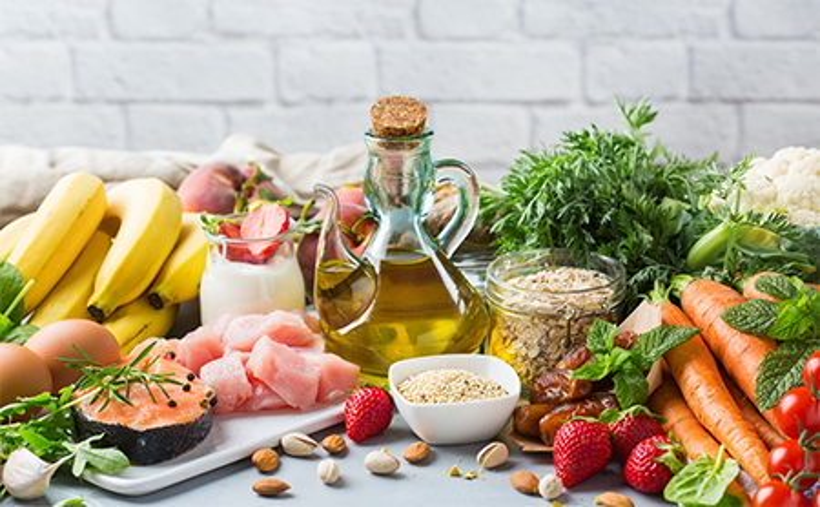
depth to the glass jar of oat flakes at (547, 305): 93.0 centimeters
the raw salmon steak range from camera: 85.1 centimeters
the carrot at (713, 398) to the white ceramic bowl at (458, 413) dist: 19.1 centimeters
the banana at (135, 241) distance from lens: 106.5 centimeters
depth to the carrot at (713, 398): 87.5 centimeters
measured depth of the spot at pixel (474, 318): 98.2 centimeters
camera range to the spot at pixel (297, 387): 92.6 centimeters
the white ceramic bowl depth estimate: 86.8 centimeters
